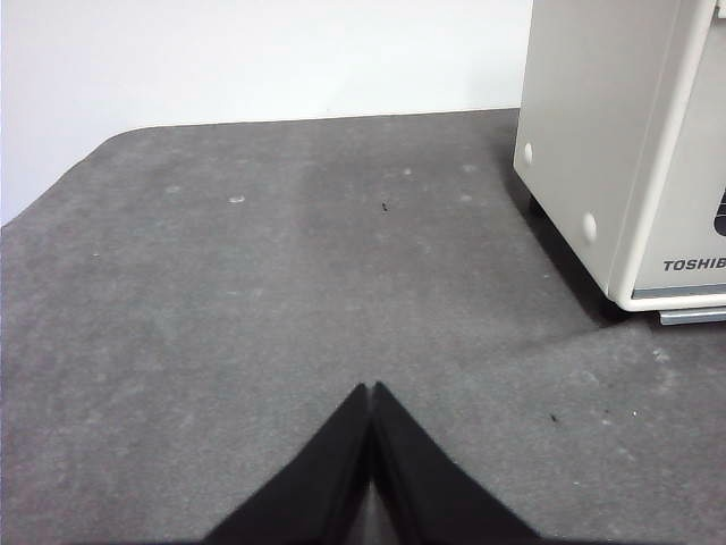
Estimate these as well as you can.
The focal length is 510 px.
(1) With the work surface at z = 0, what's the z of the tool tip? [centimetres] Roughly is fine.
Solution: 12
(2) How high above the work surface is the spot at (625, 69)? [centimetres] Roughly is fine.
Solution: 15
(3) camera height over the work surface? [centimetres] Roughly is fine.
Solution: 21
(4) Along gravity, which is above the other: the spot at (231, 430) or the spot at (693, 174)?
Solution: spot at (693, 174)
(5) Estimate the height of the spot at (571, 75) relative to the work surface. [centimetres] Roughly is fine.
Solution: 13
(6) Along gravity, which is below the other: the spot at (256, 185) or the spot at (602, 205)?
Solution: spot at (256, 185)
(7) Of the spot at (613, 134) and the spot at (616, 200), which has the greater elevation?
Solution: spot at (613, 134)
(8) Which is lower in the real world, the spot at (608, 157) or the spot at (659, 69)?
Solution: spot at (608, 157)
